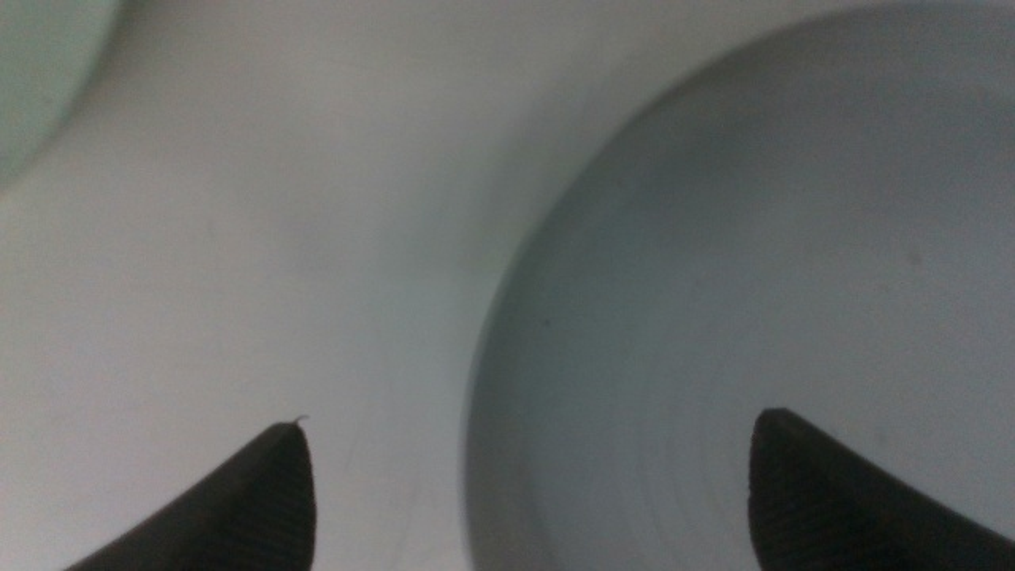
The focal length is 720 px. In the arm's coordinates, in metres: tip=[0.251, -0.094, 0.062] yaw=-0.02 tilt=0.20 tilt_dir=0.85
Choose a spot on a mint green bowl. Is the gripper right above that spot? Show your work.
Mint green bowl: pixel (45, 64)
Where the gripper would land: (496, 371)
Error right in the picture ≈ -0.090 m
Error up in the picture ≈ 0.072 m
Picture right, in the arm's axes = (cos(yaw), sin(yaw)) = (cos(-0.02), sin(-0.02)) = (1.000, -0.020)
Picture up, in the arm's axes = (-sin(yaw), cos(yaw)) = (0.020, 1.000)
Move = error right × picture right + error up × picture up = -0.090 × (1.000, -0.020) + 0.072 × (0.020, 1.000) = (-0.089, 0.074) m
New position = tip + move = (0.251, -0.094) + (-0.089, 0.074) = (0.162, -0.020) m
Distance to move = √((-0.089)² + 0.074²) = 0.116 m
Lined up (within 0.02 m)? 0.116 ≥ 0.02, so no
